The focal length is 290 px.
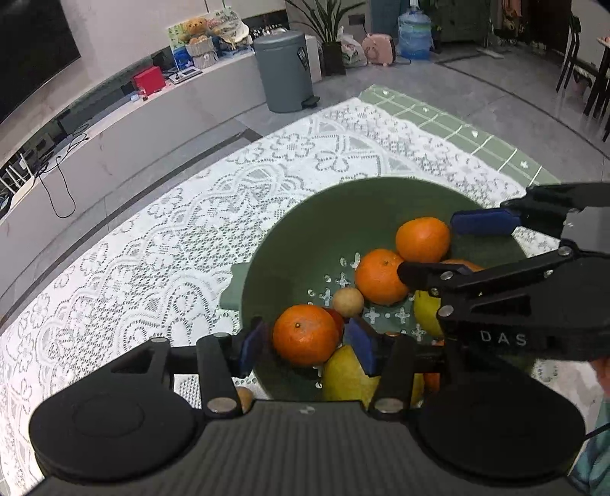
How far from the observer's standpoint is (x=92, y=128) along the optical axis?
1.025m

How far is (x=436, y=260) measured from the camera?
20.4 cm

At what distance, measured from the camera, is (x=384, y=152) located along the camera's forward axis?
362 mm

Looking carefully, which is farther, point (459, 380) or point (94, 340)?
point (94, 340)

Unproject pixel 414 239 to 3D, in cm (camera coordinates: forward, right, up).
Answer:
(20.1, 8.1, 1.1)

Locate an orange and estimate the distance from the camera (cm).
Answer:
[303,334], 17.2 cm

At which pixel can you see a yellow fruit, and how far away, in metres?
(347, 376), 0.159 metres

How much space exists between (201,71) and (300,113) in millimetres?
558

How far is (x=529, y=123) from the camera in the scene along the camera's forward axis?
3.695ft

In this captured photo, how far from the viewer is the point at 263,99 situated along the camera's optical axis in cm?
139.5

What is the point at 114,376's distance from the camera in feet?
0.202

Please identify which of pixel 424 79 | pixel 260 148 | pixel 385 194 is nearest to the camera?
pixel 385 194

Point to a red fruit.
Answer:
[337, 319]

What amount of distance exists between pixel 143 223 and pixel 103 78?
132.6cm

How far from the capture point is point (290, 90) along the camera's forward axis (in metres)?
1.221

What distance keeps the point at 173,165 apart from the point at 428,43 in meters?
2.032

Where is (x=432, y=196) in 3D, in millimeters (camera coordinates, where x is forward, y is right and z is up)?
(210, 102, 47)

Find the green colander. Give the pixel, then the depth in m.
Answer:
[282, 229], 0.202 m

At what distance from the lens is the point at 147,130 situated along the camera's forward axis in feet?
3.651

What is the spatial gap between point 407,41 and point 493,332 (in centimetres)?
236.1

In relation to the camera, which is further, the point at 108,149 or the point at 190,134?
the point at 190,134
